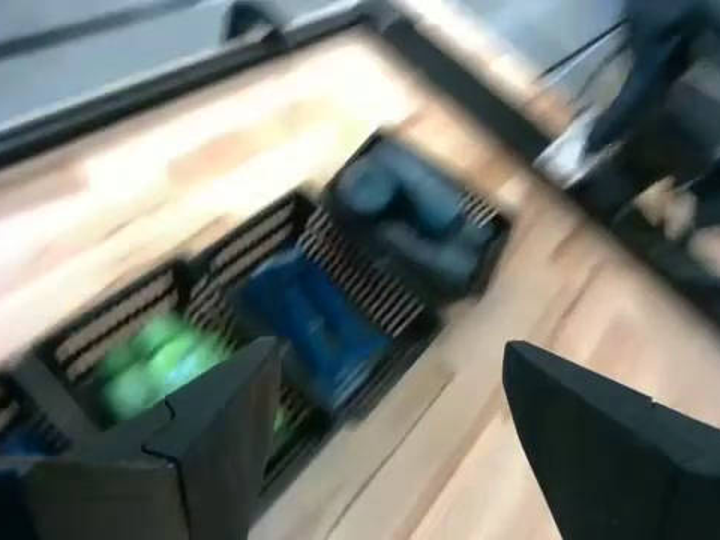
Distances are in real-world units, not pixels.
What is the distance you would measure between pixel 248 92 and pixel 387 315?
29.4 cm

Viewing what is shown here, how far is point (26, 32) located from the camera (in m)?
1.533

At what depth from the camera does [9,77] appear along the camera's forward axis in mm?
1422

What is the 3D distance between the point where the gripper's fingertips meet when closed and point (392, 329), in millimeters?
288

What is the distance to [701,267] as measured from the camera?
543mm

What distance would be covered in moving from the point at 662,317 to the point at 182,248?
19.62 inches

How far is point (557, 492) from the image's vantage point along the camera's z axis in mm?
86

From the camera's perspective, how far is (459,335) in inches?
17.31

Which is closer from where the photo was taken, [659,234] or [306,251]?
[306,251]

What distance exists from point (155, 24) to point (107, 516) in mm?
2073

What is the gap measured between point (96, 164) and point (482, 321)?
0.368 m

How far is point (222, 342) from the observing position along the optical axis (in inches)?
13.38

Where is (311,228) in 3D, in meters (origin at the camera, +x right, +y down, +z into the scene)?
(-0.040, -0.033, 0.396)

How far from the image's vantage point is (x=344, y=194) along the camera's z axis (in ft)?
1.269

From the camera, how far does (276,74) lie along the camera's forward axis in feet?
1.797

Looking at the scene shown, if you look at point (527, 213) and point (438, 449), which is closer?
point (438, 449)

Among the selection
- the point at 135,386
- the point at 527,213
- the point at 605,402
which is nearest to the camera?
the point at 605,402

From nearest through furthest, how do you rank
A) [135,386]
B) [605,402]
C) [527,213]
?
[605,402]
[135,386]
[527,213]

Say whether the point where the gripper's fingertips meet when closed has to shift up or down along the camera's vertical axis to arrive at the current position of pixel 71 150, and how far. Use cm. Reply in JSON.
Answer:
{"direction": "up", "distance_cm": 12.1}

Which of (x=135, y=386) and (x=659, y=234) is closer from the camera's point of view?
(x=135, y=386)

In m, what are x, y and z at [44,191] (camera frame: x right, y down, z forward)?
(-0.251, -0.063, 0.378)

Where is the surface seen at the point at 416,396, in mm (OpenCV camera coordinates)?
(45, 103, 393)

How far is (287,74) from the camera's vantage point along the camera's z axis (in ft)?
1.818

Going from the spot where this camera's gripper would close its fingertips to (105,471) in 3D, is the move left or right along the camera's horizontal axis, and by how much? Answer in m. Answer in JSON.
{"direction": "left", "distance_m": 0.031}

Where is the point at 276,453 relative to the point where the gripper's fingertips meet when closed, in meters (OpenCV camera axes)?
(-0.065, 0.105, 0.219)

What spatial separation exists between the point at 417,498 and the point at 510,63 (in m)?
0.608

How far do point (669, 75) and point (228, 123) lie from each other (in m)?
0.371
